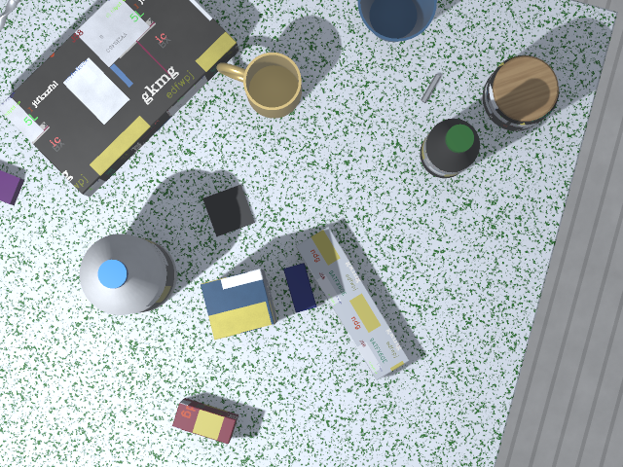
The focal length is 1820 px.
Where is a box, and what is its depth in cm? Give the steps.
Position in the image: (352, 303)
Opposite edges: (312, 237), (392, 370)
Apparent size = √((392 - 312)² + (370 - 237)²) = 155 px
Real size ≈ 18.4 cm
Distance from the camera = focal length · real size / apparent size = 1820 · 18.4 / 155 = 216.1 cm
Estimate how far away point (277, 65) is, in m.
2.191
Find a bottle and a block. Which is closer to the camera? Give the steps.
Bottle: pixel (128, 274), depth ≈ 189.0 cm
Block: pixel (300, 287), depth ≈ 216.3 cm
Depths: 189.0 < 216.3
Answer: bottle
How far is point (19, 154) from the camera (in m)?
2.192
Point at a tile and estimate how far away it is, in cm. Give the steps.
Position in the image: (229, 210)
Opposite edges: (209, 217), (247, 203)
Apparent size = √((247 - 209)² + (217 - 203)²) = 40 px
Real size ≈ 4.9 cm
Distance from the camera = focal length · real size / apparent size = 1820 · 4.9 / 40 = 222.9 cm
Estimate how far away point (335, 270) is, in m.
2.148
